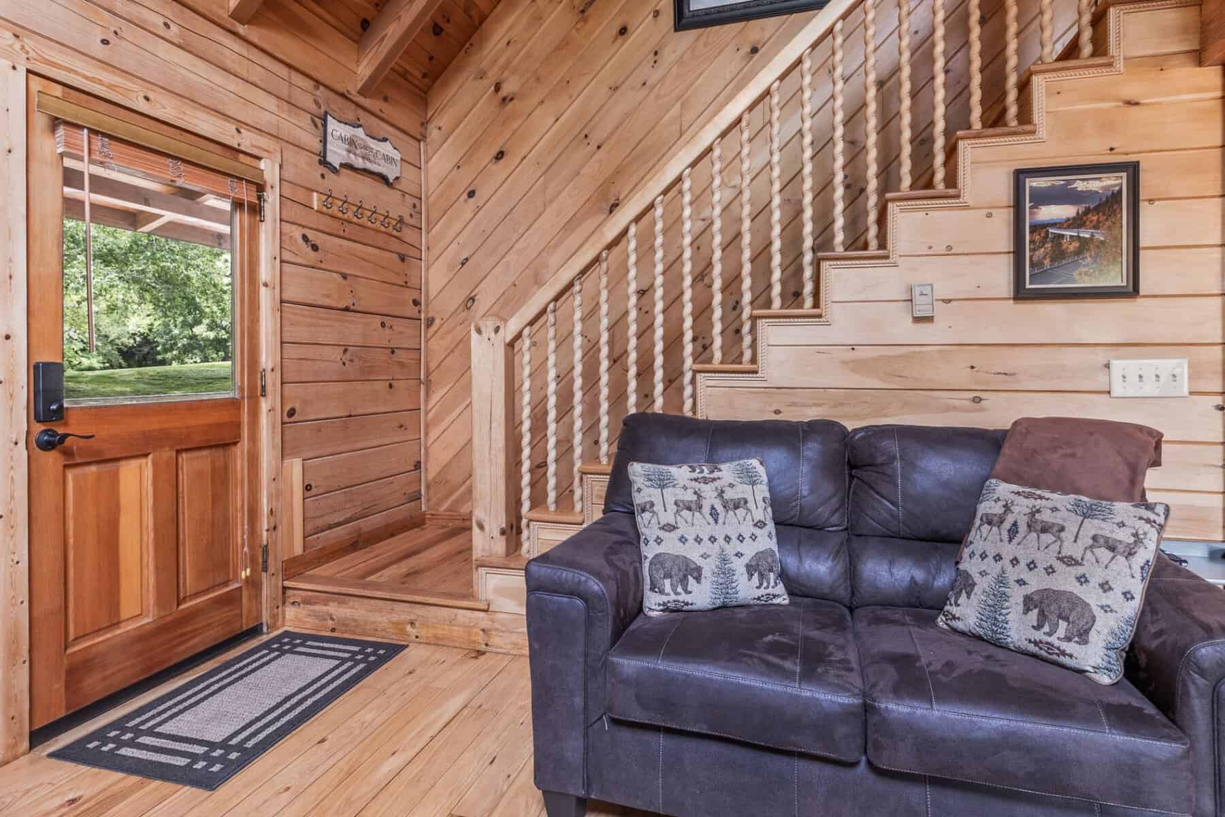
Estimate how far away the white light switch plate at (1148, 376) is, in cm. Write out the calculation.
Endpoints: (1108, 379), (1188, 377)
True span ≈ 25.9 cm
Span in pixels = √((1188 - 1108)² + (379 - 377)²) = 80 px
Focal length ≈ 660 px
Depth = focal length · true span / span in pixels = 660 · 25.9 / 80 = 213.7 cm
